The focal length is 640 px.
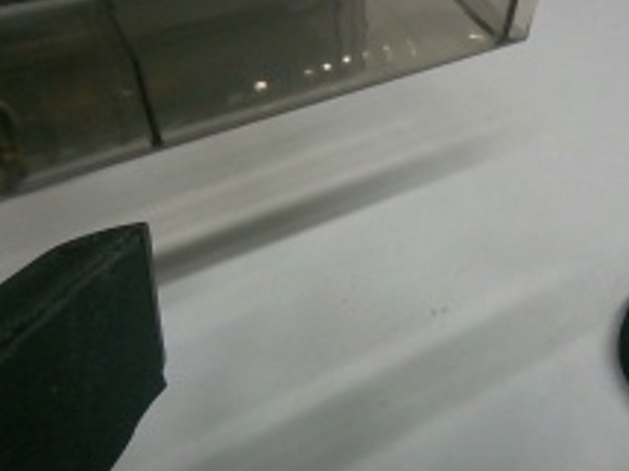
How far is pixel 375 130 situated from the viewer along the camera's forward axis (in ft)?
0.700

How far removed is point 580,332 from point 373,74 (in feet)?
0.294

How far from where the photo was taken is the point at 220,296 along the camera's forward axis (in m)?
0.173

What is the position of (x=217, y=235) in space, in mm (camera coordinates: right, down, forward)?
(-26, 0, 187)

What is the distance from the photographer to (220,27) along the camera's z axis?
99 millimetres

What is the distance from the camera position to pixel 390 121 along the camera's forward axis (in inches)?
8.51

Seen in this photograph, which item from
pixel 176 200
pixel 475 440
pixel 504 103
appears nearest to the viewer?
pixel 475 440

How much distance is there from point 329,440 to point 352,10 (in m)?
0.093

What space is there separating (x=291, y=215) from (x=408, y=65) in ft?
0.253

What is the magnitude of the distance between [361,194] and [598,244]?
0.238ft

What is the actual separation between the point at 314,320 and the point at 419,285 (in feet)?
0.099

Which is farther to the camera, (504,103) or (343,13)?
(504,103)

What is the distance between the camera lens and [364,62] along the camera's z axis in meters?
0.117

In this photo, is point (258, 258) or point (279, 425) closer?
point (279, 425)

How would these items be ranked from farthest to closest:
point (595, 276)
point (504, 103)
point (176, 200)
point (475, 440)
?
point (504, 103) → point (176, 200) → point (595, 276) → point (475, 440)

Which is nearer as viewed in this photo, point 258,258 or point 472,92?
point 258,258

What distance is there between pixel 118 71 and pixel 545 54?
0.192 metres

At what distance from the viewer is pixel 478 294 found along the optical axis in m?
0.168

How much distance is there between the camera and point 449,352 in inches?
6.21

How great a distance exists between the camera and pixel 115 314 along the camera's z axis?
82mm

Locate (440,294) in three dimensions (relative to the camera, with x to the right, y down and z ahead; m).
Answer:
(0.034, 0.016, 0.169)

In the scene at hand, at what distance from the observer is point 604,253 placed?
0.573 feet

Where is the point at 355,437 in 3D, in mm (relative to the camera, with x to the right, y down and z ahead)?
(10, 46, 145)
